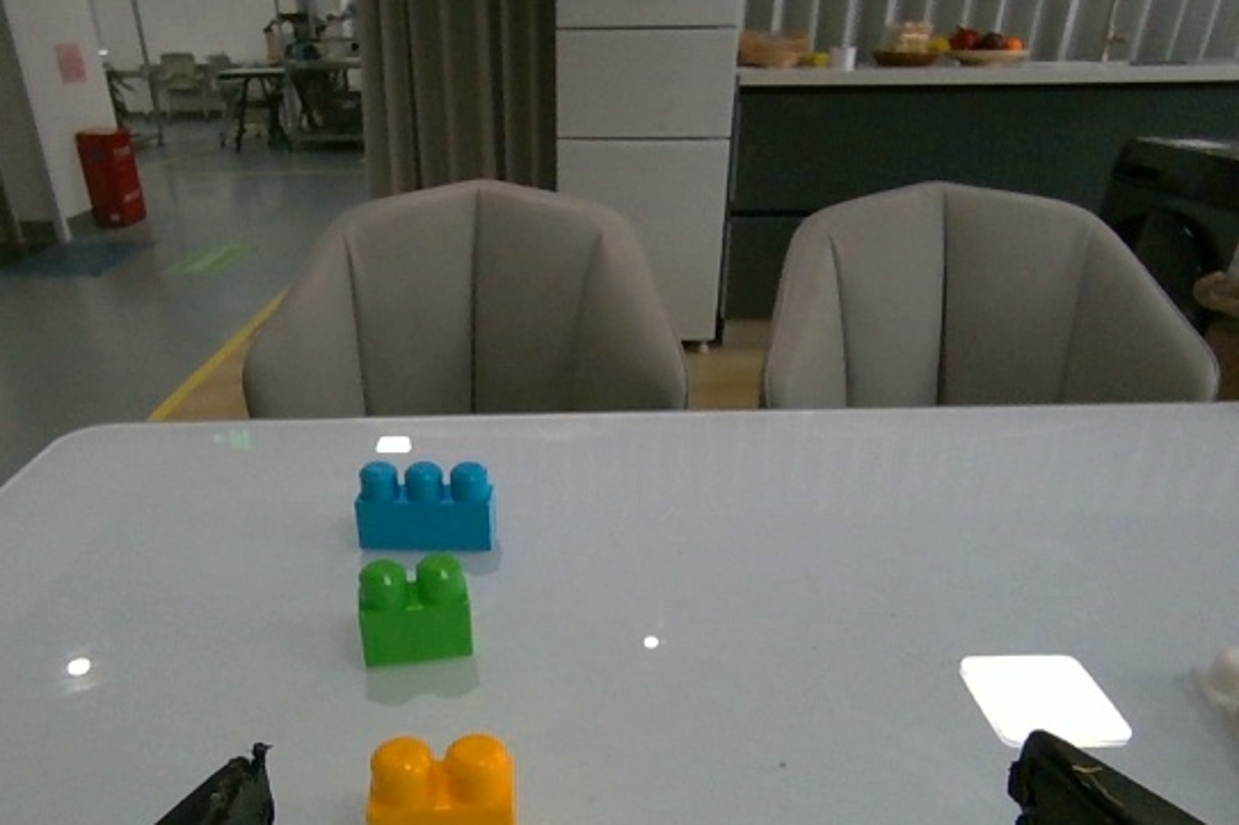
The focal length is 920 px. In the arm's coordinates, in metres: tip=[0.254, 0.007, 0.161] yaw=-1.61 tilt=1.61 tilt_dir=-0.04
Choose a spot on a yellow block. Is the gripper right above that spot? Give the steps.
Yellow block: at (444, 805)
Spot straight below the gripper: below the image
Offset right in the image ~ -0.038 m
Offset up in the image ~ 0.208 m
Image right, in the arm's axes = (cos(yaw), sin(yaw)) = (cos(-1.61), sin(-1.61)) = (-0.039, -0.999)
Image up, in the arm's axes = (-sin(yaw), cos(yaw)) = (0.999, -0.039)
Move = offset right * image right + offset up * image up = -0.038 * (-0.039, -0.999) + 0.208 * (0.999, -0.039) = (0.209, 0.030) m
New position = tip + move = (0.254, 0.007) + (0.209, 0.030) = (0.463, 0.037) m
Length of the move = sqrt(0.209**2 + 0.030**2) = 0.211 m
Lined up (within 0.02 m)? 0.211 >= 0.02, so no
